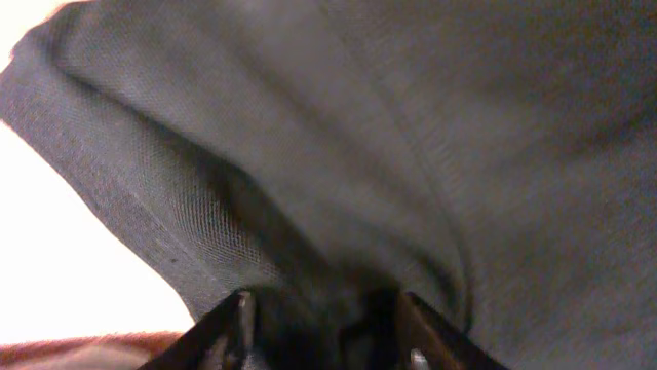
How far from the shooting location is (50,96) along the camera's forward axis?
0.088 m

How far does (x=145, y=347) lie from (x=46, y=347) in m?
0.029

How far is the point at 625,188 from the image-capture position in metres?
0.094

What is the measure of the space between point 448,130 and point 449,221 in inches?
1.00

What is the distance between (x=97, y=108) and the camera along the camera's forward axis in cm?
8.9

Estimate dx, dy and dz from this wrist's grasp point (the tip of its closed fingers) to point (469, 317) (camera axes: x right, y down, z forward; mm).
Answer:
(42, 3, 0)

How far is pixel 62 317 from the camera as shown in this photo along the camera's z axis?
98 mm

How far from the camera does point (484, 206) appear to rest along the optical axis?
0.094 metres

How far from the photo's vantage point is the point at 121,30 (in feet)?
0.283

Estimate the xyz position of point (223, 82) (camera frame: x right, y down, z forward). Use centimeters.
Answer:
(-2.8, -2.8, 9.1)

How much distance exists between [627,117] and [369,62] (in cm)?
7.5

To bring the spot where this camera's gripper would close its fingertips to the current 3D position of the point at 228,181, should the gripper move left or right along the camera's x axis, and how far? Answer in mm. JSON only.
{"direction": "left", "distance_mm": 27}

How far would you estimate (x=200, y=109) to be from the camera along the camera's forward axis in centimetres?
9.1

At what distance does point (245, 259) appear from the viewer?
8.9 cm

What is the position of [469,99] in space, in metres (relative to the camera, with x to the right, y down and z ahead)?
(0.040, -0.023, 0.092)

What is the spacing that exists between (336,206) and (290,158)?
18mm

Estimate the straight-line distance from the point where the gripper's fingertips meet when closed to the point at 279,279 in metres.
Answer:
0.016

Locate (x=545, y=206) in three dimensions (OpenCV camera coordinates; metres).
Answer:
(0.063, 0.006, 0.094)

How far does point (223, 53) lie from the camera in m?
0.090

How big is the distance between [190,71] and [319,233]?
0.056 metres

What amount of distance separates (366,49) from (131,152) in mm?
69
